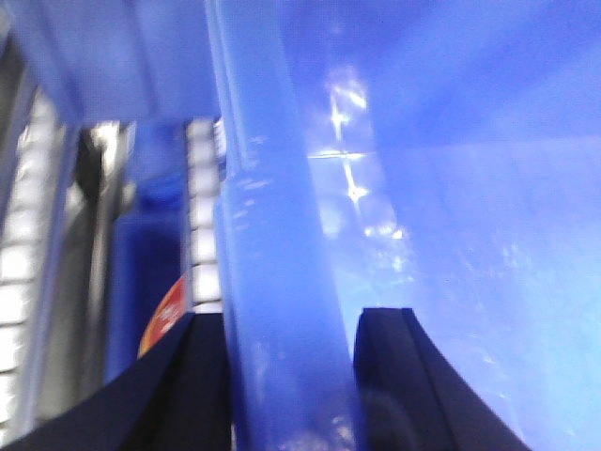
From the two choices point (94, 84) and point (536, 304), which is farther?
point (94, 84)

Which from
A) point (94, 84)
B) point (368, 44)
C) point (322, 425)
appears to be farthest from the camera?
point (94, 84)

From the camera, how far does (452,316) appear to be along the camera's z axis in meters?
0.28

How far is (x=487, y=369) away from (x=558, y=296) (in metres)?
0.07

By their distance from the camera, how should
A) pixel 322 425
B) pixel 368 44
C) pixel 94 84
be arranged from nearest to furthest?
1. pixel 322 425
2. pixel 368 44
3. pixel 94 84

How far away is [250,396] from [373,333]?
1.09 inches

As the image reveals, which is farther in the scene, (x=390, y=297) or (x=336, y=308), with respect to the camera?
(x=390, y=297)

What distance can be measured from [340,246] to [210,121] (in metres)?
0.23

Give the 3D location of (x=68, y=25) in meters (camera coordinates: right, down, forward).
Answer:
(-0.166, -0.137, 0.354)

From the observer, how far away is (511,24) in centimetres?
23.4

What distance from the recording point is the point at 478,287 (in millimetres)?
282

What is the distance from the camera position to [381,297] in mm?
275

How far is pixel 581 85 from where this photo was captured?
27.1cm

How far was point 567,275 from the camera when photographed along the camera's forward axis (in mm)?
291

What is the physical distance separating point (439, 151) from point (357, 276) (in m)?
0.11

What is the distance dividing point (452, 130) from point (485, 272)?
9.3 cm

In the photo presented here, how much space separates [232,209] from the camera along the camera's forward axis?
0.389ft

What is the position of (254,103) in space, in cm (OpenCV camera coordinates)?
(-1.0, -3.1, 14.1)

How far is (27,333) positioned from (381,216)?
0.29m

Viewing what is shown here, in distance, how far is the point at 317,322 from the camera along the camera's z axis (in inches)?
4.08

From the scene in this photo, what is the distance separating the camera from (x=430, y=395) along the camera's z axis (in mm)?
78

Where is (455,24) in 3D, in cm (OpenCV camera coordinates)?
(8.4, -9.0, 23.2)

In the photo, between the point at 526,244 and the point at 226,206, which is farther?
the point at 526,244
